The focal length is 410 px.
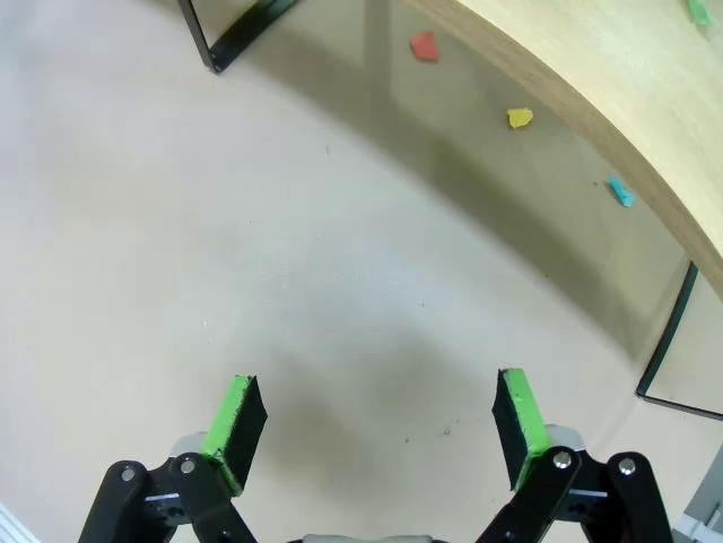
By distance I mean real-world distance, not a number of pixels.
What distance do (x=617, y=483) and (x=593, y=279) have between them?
221 millimetres

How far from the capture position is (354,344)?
241 mm

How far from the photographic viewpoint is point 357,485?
235 mm

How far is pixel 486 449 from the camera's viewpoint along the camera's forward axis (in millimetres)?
244

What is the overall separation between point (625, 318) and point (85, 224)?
39.0cm

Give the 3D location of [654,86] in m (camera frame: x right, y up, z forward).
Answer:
(0.092, 0.060, 0.094)

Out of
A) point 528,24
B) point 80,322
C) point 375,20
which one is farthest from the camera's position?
point 375,20

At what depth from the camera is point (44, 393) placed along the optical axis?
0.217m

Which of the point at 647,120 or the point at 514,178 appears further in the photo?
the point at 514,178

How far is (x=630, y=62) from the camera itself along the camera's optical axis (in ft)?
0.306

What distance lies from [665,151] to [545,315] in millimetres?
176

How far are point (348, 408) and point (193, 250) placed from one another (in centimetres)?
13.5

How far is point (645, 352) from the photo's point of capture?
0.260 meters

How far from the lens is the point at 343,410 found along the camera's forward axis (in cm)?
23.8

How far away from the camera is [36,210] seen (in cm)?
22.3

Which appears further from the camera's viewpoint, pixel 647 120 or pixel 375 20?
pixel 375 20

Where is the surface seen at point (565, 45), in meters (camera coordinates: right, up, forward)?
(0.057, 0.065, 0.091)

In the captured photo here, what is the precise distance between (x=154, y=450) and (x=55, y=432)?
8.4 cm

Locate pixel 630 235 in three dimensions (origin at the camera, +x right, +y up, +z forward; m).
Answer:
(0.206, 0.033, 0.264)

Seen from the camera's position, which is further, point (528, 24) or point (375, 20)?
point (375, 20)

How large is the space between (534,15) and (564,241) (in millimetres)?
196

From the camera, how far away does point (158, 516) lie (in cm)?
8.5

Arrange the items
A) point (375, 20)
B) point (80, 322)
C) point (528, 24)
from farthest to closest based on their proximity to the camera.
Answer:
point (375, 20) > point (80, 322) > point (528, 24)
